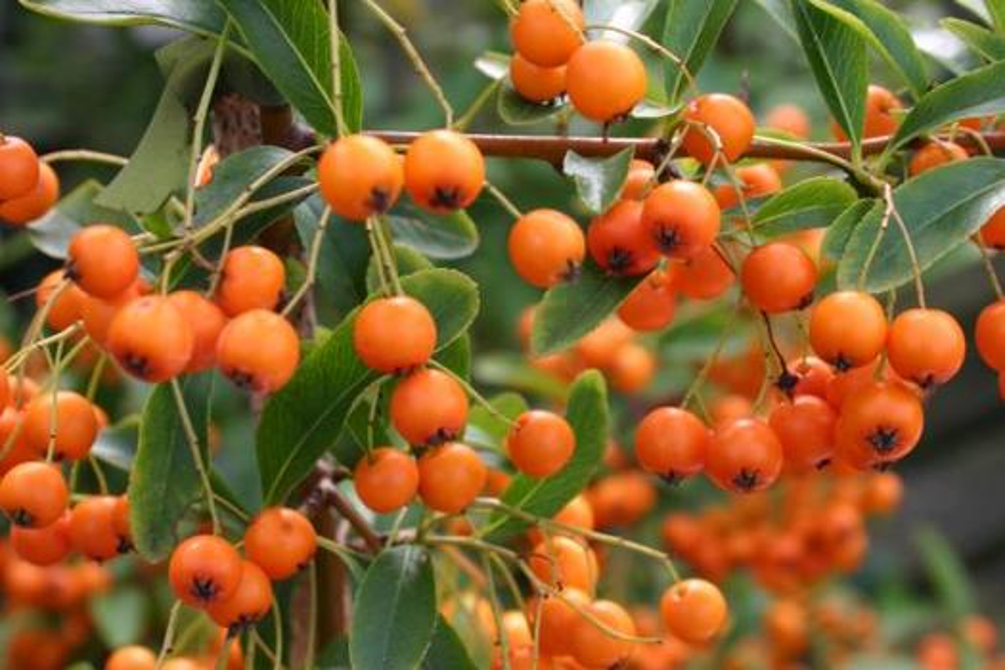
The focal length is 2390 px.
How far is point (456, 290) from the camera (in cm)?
24.1
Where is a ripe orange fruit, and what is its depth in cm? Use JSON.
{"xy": [152, 339], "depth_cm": 21.4}
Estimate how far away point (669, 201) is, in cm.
22.8
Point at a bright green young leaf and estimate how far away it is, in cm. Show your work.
Position in the image: (341, 383)
Endpoints: (259, 464), (462, 274)
Span in the image = √((462 - 259)² + (464 - 274)²) = 278 px
Real span ≈ 2.9 cm
Distance = focal length · real span / span in the image = 2390 · 2.9 / 278 = 24.9 cm
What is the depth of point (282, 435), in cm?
25.9
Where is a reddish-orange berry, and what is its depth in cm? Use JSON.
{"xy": [360, 177], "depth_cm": 21.6}
